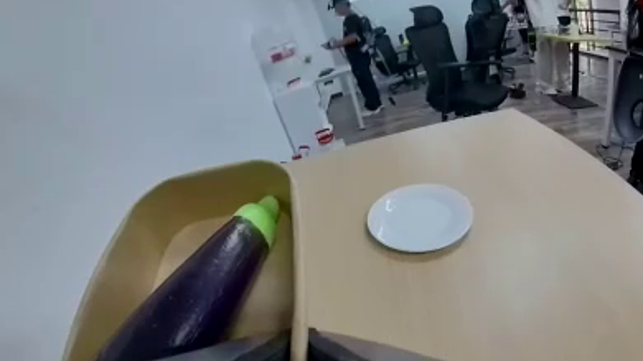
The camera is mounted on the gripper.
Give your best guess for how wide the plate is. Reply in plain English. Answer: The plate: about 152 mm.
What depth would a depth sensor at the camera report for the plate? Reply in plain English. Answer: Around 335 mm.
